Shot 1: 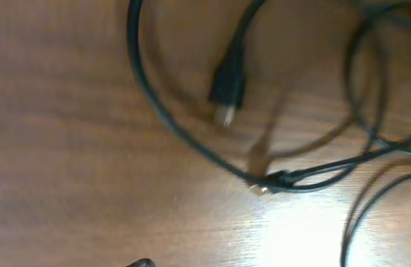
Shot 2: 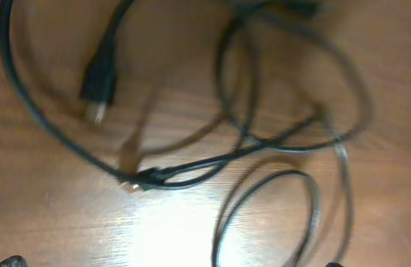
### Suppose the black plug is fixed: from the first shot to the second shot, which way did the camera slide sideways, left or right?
right

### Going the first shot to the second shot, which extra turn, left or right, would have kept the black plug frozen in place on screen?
left

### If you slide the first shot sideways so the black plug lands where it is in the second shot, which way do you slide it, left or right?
left

